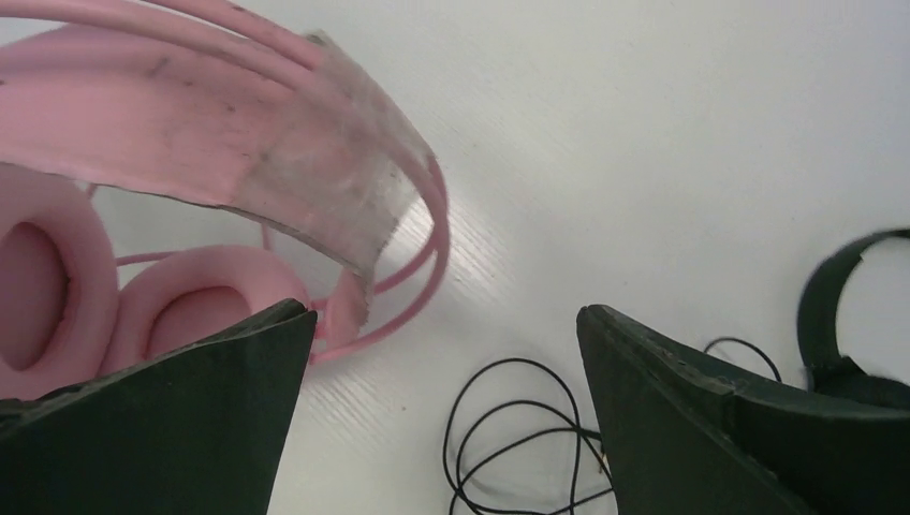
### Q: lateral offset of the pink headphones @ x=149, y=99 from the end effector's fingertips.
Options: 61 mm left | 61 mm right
61 mm left

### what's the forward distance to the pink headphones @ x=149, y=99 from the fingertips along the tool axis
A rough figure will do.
5 mm

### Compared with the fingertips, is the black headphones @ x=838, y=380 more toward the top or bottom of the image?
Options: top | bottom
bottom

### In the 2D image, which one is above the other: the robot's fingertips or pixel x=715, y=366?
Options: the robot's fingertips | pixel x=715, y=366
the robot's fingertips

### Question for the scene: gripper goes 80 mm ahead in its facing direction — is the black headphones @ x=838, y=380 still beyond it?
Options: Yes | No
No

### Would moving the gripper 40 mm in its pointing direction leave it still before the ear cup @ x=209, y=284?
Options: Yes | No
Yes

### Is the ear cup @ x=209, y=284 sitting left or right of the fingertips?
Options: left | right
left

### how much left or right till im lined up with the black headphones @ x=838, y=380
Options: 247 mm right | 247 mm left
247 mm right

